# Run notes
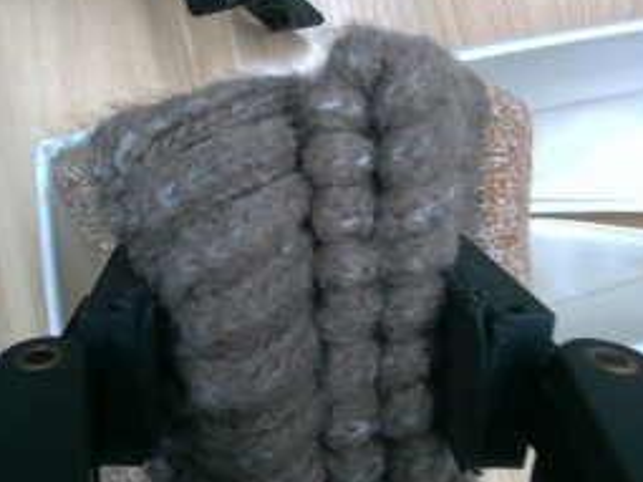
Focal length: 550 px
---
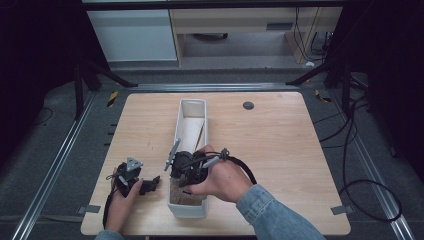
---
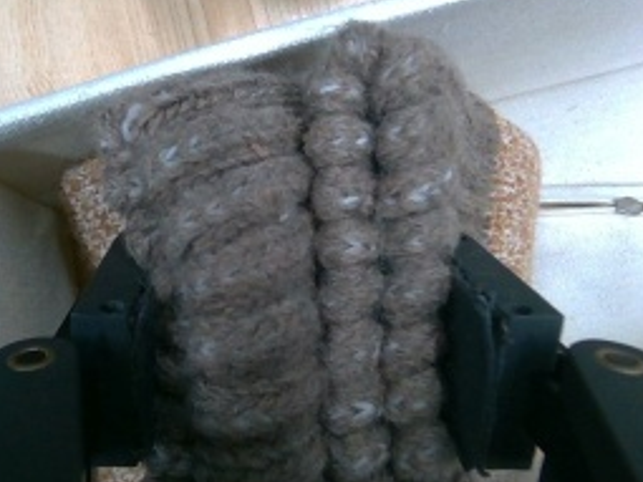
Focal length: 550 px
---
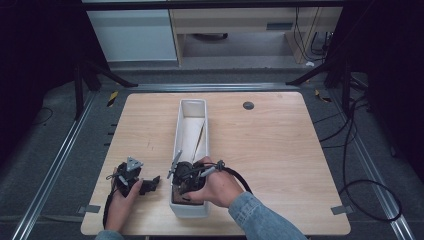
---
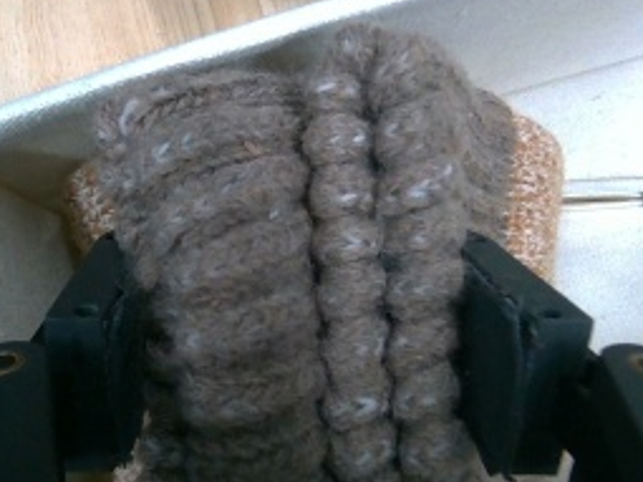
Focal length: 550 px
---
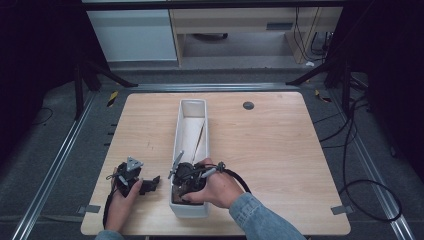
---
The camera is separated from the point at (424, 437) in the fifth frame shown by 84mm.
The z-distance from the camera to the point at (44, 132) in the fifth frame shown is 79mm.
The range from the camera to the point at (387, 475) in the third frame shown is 89mm.
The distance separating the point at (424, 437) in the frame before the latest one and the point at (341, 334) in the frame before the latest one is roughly 20mm.
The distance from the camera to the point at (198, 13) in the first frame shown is 212mm.
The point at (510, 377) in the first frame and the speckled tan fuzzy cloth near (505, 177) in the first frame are 73mm apart.
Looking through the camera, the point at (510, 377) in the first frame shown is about 77mm away.
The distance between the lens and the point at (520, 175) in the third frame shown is 140mm.
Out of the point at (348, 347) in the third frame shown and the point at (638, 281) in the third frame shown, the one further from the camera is the point at (638, 281) in the third frame shown.
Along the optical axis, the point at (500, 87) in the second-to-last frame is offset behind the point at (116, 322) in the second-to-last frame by 113mm.
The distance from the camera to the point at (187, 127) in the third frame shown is 76mm.
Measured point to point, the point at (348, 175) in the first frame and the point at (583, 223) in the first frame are 238mm apart.
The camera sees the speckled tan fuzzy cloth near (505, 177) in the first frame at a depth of 139mm.
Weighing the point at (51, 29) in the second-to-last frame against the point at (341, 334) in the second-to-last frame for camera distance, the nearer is the point at (341, 334) in the second-to-last frame.
